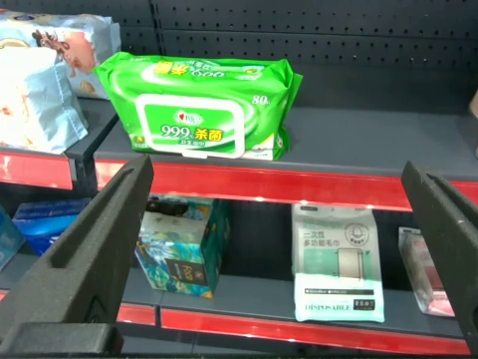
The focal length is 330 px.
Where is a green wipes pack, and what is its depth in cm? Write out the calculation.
Location: (202, 105)
Edge pixels: (194, 155), (198, 58)
Apparent size = sqrt((198 - 194)**2 + (155 - 58)**2) = 97 px
Actual size ~ 10.4 cm
Depth = focal length * actual size / apparent size = 330 * 10.4 / 97 = 35.4 cm
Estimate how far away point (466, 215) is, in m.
0.100
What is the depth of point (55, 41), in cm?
43.5
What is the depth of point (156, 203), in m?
0.599
